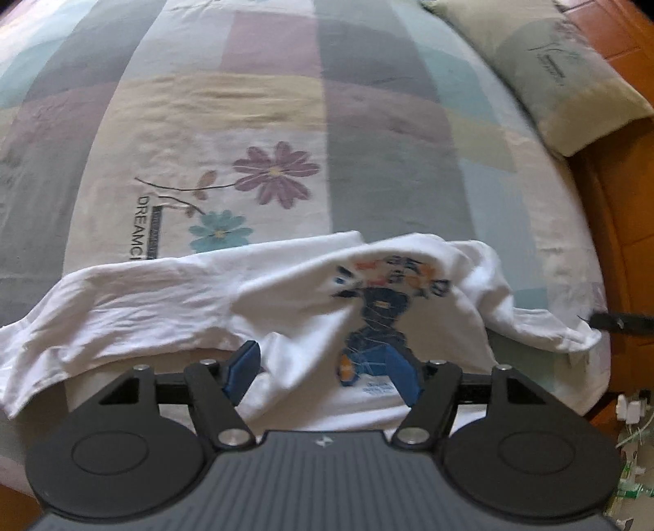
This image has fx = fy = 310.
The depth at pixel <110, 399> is 69 mm.
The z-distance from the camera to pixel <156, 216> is 329 mm.
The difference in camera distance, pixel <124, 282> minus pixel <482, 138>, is -218 mm.
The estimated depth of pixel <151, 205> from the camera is 330 mm.
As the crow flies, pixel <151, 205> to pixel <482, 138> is 594 mm.
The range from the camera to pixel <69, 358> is 254 mm.
